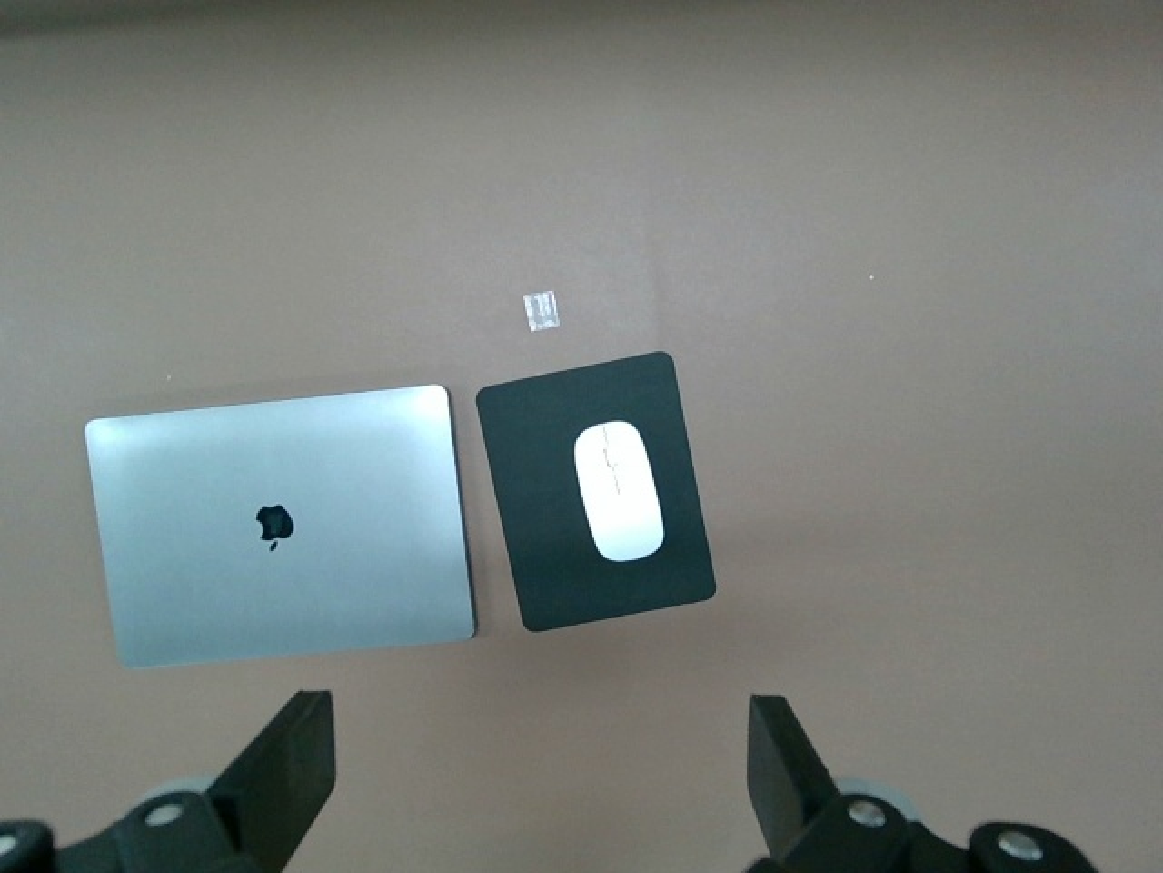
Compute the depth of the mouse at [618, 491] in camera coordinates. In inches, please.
Estimated at 22.7 in.
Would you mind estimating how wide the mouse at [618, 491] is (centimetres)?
About 5.8 cm across.
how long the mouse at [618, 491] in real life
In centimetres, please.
11.4 cm, roughly.
